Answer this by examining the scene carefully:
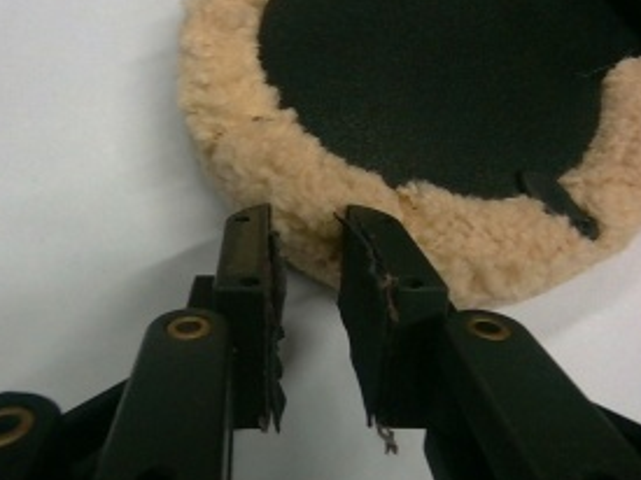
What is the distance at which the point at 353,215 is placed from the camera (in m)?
0.092

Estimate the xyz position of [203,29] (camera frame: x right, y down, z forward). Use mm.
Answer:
(-25, -46, 107)

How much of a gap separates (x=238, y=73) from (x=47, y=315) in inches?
2.86

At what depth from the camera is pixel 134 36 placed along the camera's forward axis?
15.8 cm

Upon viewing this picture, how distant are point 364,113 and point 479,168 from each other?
0.99 inches

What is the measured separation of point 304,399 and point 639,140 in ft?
0.291

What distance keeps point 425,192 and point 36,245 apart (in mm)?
96

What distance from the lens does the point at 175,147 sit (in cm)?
14.2

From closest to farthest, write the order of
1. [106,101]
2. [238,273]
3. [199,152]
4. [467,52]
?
[238,273]
[199,152]
[467,52]
[106,101]

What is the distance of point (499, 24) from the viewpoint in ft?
0.434

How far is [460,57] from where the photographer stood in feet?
0.400

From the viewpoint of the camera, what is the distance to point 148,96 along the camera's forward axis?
0.486ft

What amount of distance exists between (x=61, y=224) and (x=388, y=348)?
0.094 metres

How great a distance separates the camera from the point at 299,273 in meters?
0.130

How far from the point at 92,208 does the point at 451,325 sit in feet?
0.323

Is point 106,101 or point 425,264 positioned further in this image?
point 106,101

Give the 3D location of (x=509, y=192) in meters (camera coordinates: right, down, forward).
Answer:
(0.036, -0.009, 0.102)

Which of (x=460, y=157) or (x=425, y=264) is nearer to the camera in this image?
(x=425, y=264)

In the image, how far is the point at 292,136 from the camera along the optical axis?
0.321 feet

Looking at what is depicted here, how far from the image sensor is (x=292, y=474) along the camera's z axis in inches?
4.33

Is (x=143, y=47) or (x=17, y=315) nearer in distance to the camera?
(x=17, y=315)

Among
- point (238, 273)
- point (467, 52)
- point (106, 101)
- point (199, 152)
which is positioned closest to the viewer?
point (238, 273)

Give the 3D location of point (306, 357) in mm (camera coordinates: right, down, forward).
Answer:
(-4, 28, 122)
